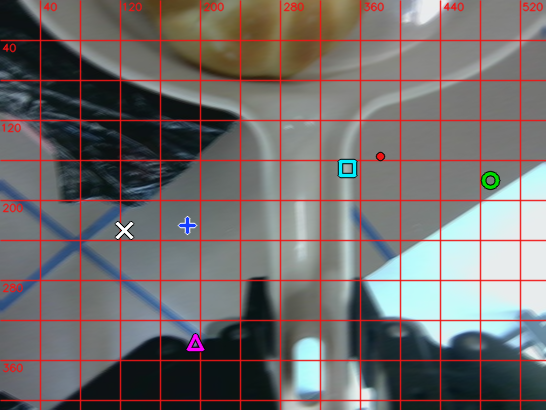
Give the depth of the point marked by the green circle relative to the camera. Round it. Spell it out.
seventeen inches
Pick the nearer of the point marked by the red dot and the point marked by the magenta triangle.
the point marked by the red dot
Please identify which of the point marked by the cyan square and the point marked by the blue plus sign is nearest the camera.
the point marked by the cyan square
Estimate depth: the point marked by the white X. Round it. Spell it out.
sixteen inches
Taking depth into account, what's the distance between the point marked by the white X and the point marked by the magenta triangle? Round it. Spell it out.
seven inches
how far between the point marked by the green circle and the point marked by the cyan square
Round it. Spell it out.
fourteen inches
